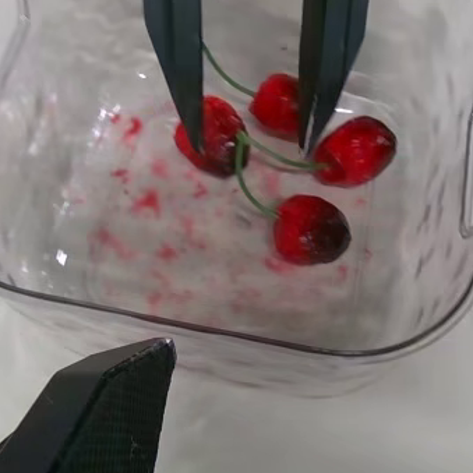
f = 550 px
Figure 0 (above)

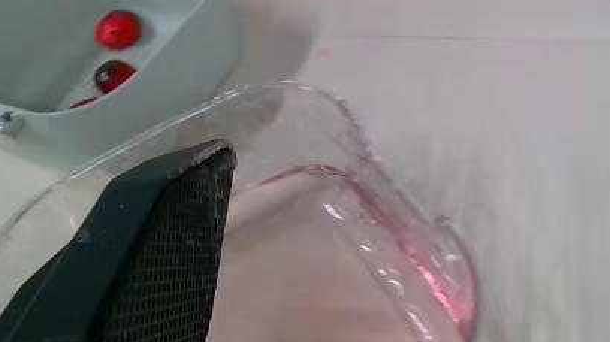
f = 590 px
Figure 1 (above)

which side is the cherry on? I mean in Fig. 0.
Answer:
right
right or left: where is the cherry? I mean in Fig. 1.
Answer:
left
